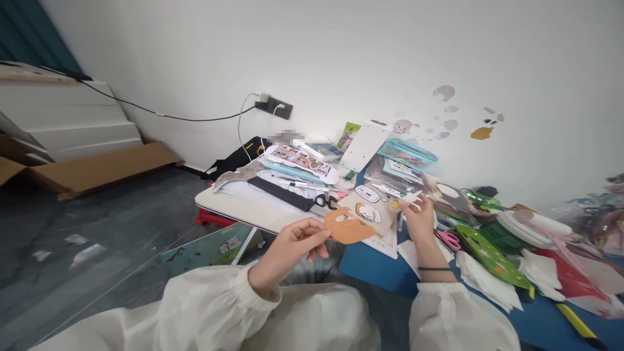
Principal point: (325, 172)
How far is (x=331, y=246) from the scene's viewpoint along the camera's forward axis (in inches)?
18.22

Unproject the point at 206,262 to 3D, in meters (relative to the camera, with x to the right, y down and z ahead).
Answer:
(-0.584, 0.585, 0.755)

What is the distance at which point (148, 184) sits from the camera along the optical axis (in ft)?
3.791

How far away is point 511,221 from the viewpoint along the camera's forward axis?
0.420 meters

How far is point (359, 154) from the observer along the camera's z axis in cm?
54.5

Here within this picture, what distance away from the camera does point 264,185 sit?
0.361 m

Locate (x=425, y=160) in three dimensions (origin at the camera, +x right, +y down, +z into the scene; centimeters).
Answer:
(39.2, -6.7, 60.4)

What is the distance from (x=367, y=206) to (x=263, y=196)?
0.250 metres

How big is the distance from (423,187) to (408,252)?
0.996 ft

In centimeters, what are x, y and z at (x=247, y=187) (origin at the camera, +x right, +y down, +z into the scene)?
(-17.5, 4.4, 34.7)

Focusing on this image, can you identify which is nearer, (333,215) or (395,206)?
(333,215)

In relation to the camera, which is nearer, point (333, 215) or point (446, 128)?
point (333, 215)

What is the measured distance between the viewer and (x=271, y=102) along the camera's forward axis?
70.2 centimetres

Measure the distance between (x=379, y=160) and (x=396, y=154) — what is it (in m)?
0.072

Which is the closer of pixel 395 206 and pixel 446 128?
pixel 395 206

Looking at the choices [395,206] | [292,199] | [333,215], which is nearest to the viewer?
[333,215]

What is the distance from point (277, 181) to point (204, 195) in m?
0.151

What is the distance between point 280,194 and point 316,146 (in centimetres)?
25.6

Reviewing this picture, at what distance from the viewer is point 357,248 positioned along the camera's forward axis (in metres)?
0.304

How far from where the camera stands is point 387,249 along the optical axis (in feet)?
1.036

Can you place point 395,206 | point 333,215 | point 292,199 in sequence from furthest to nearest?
point 395,206 > point 292,199 > point 333,215

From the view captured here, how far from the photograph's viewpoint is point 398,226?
389 mm

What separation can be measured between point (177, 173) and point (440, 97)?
1.785 metres
